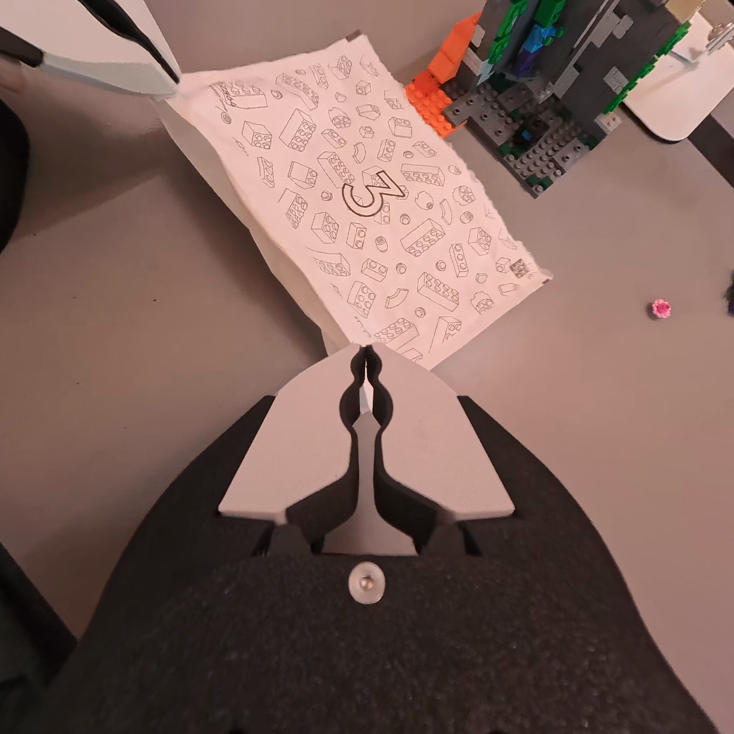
The z-distance from the camera to point (x=701, y=122) is 287 mm.
From the camera, point (x=250, y=366) is more distant than point (x=499, y=621) by 137 mm.
The depth of point (x=680, y=74) is 287 mm.
The estimated distance from point (x=491, y=46) to point (x=680, y=74) is 228 mm.
Seen from the camera, point (x=491, y=46) lies at a depth of 210 mm.
